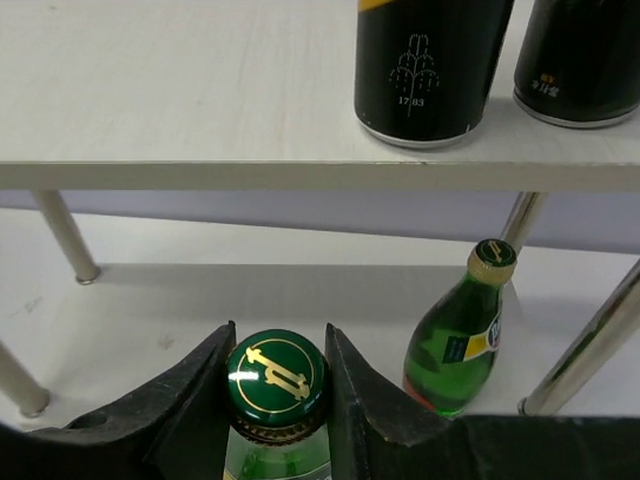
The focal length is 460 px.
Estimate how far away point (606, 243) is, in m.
0.622
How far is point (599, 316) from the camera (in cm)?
30.6
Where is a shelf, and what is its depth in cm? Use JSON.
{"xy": [145, 117], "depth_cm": 22.0}
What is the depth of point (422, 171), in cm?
19.7
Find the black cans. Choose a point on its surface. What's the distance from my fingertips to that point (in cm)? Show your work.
Where the fingertips would meet: pixel (279, 338), depth ≈ 14.9 cm
Black cans: pixel (435, 59), depth ≈ 17.0 cm
Ahead = object depth - fingertip depth = 17.0 - 14.9 = 2.1 cm
Right of the fingertips ≈ 5.7 cm
Down from the fingertips ≈ -10.0 cm
Total distance = √(ahead² + right² + down²) = √(2.1² + 5.7² + (-10.0)²) = 11.7 cm
